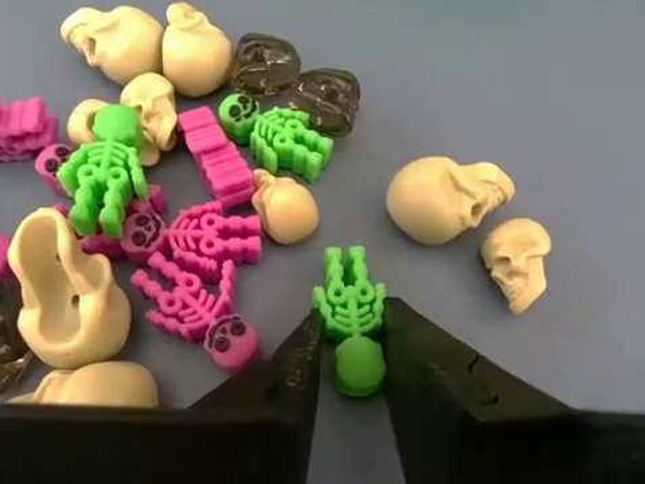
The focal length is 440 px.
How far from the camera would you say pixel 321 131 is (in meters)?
0.128

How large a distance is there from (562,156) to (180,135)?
0.118 metres

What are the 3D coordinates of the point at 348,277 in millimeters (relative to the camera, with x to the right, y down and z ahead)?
(6, 9, 109)

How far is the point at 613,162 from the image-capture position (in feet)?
0.464

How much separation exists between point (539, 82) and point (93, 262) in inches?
5.95

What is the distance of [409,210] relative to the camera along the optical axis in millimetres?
112

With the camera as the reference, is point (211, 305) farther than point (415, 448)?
Yes

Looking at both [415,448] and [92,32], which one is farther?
[92,32]

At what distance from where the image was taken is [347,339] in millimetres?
98

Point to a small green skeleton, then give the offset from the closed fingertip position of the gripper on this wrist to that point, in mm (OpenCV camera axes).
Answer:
[352,323], offset (3, -2, -11)

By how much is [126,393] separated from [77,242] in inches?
1.33

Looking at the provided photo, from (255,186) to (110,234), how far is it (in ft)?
0.125

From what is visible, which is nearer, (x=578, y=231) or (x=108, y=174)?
(x=108, y=174)

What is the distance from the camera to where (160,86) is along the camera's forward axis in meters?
0.122

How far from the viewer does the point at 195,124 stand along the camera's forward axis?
0.120 metres

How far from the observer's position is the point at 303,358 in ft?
0.243

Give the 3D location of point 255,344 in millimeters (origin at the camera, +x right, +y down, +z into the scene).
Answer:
(-15, 23, 97)

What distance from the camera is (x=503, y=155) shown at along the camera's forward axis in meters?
0.138
